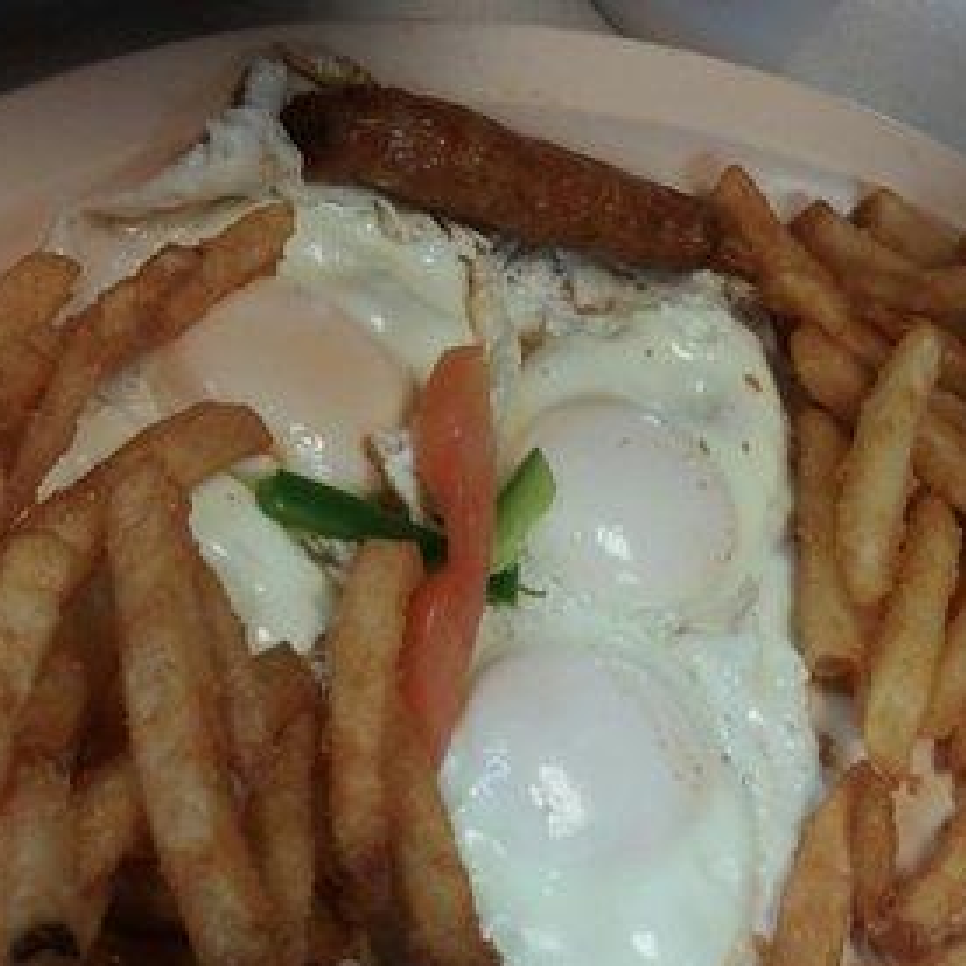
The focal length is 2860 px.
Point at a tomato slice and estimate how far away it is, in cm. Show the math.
Location: (463, 540)
Edges: (435, 754), (467, 348)
Size in the image = sqrt((467 - 435)^2 + (754 - 348)^2) = 407 px
True size: about 7.7 cm
Depth = focal length * true size / size in the image = 2860 * 7.7 / 407 = 54.1 cm
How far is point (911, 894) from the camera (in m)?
0.530
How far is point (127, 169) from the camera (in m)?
0.571
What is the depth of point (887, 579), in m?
0.550
